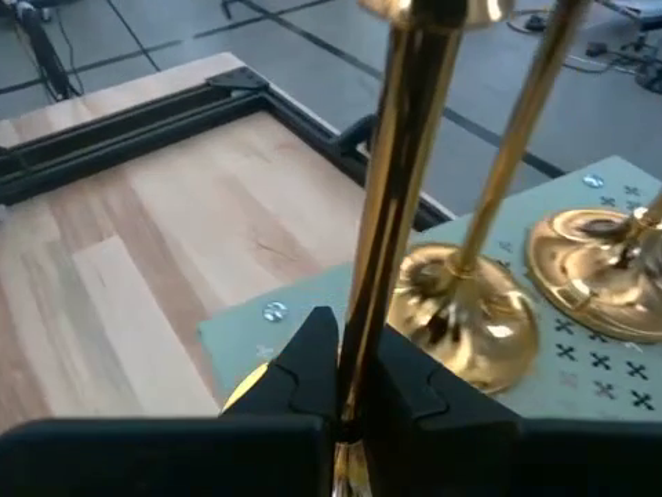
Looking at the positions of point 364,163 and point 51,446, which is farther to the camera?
point 364,163

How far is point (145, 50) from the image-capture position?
2680mm

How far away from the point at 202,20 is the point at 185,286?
125.32 inches

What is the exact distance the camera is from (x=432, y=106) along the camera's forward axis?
51 millimetres

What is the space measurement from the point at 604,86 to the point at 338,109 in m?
1.448

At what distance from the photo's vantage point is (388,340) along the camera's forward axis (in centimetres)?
8.5

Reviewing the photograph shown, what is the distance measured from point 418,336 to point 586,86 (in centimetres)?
283.5

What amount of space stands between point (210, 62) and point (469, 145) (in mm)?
1671

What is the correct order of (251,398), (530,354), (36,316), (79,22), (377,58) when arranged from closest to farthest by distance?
(251,398), (530,354), (36,316), (377,58), (79,22)

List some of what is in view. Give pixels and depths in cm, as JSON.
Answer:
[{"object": "gold candlestick holder", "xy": [402, 164], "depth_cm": 5.6}]

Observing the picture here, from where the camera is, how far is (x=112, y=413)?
0.296m

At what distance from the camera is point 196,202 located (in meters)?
0.446

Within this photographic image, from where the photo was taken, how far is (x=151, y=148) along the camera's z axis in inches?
19.75

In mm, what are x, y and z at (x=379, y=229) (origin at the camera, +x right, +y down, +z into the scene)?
(7, -3, 62)

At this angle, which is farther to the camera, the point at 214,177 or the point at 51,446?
the point at 214,177

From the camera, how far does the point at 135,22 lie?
2974mm

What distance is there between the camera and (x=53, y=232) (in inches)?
16.22

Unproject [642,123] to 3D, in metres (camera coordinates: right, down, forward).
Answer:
(1.480, -0.596, 2.239)
